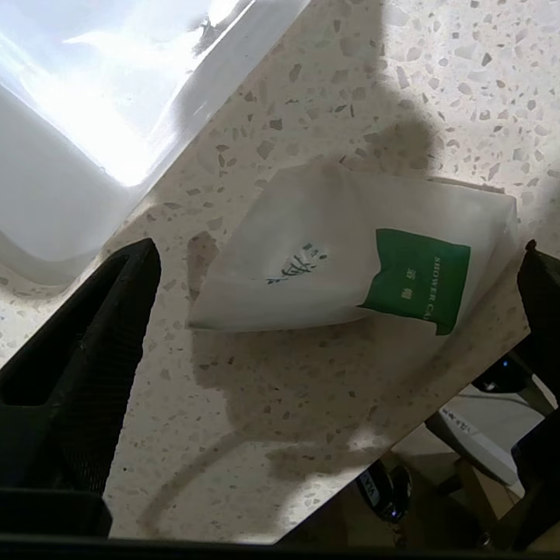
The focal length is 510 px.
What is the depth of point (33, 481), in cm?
7.0
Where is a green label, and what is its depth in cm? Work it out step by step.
Location: (417, 285)
Edges: (407, 316), (425, 236)
Size in the image = √((425 − 407)² + (316 − 236)²) = 82 px
Actual size ≈ 2.2 cm
Distance = focal length × actual size ÷ size in the image = 510 × 2.2 ÷ 82 = 13.7 cm
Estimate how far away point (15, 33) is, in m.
0.24
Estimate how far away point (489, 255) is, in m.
0.14
